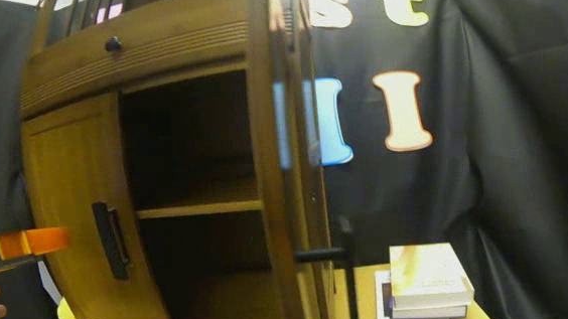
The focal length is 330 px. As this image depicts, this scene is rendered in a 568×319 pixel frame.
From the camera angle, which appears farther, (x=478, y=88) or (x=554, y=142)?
(x=478, y=88)

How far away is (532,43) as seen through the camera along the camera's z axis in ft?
2.040

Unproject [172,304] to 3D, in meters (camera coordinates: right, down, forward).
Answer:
(-0.226, 0.296, 0.532)

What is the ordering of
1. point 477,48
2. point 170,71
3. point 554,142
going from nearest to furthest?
point 170,71
point 554,142
point 477,48

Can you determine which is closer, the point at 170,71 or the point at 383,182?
the point at 170,71

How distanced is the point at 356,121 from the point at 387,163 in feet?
0.621

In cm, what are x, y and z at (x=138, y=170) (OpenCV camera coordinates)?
(-24.8, 1.3, 50.9)

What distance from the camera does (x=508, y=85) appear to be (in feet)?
2.578

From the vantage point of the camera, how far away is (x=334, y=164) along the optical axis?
103.8cm

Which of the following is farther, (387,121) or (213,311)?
(387,121)

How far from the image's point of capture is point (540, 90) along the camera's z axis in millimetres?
628

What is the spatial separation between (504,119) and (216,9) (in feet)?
2.827

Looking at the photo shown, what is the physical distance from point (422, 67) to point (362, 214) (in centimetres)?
61.8

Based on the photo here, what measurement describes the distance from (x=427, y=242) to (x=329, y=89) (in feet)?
2.269

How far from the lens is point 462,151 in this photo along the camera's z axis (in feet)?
3.185

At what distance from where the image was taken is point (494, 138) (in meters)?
0.840

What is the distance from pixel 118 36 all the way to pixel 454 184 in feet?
3.466

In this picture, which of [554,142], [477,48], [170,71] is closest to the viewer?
[170,71]

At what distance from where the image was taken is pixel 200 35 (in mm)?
416

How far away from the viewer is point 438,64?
3.286 ft

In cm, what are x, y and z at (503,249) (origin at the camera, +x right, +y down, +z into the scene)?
(69.1, 31.1, 81.5)

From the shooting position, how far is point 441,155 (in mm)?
995

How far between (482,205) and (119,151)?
1.025m
